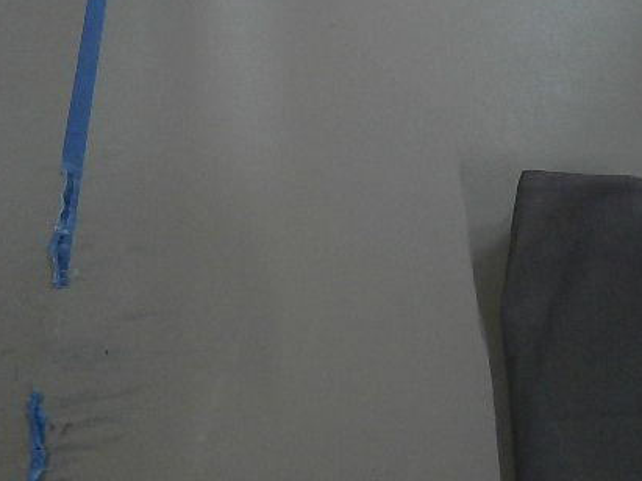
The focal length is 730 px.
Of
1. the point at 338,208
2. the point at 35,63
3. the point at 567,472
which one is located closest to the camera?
the point at 567,472

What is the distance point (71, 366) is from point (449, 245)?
0.559 feet

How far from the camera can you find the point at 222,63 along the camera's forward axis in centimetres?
36.7

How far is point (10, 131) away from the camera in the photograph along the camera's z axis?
0.351 meters

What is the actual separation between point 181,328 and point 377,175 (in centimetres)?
11.3

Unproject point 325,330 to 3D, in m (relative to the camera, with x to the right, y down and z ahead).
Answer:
(0.002, 0.039, 0.319)

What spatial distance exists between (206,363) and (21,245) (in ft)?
0.322

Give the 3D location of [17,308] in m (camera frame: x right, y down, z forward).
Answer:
(-0.127, 0.028, 0.321)

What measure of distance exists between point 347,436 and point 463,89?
0.180 metres

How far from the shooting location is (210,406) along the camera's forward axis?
0.307 m

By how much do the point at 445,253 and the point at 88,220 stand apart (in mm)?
162

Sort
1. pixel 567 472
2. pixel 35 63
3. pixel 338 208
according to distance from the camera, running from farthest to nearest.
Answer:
1. pixel 35 63
2. pixel 338 208
3. pixel 567 472

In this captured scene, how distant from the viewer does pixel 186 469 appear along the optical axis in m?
0.298

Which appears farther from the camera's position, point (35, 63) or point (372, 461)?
point (35, 63)

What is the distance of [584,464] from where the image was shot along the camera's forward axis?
0.978ft

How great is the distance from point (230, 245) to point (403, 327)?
0.281 ft

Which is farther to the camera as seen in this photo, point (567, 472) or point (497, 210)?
point (497, 210)

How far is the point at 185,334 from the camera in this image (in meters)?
0.317

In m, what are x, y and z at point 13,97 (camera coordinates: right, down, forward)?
(-0.147, -0.069, 0.358)

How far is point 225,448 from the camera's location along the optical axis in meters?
0.301

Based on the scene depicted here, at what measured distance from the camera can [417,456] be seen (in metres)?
0.301

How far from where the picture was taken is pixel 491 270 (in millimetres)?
331
